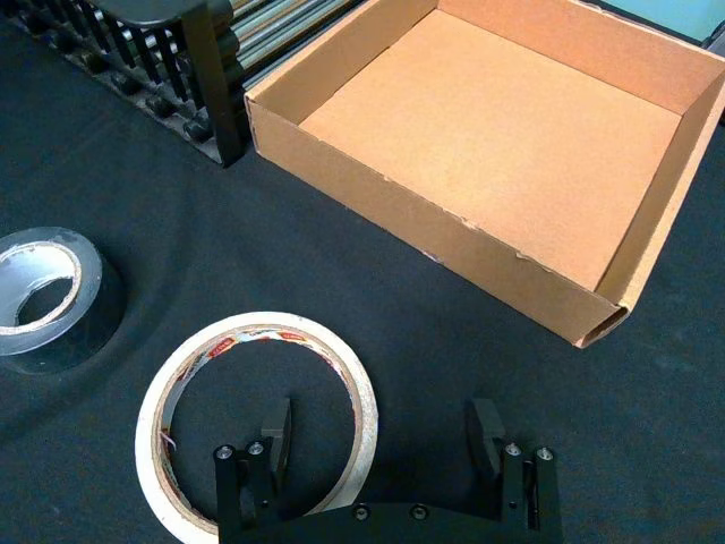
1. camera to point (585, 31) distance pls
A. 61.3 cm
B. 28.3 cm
B
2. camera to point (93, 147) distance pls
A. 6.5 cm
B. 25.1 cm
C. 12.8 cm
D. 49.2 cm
B
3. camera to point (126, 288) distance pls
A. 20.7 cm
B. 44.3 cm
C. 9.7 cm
A
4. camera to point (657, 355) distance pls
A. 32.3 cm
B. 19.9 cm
B
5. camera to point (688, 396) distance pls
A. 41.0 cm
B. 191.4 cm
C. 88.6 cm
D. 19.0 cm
D
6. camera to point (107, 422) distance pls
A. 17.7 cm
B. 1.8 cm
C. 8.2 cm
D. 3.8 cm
A
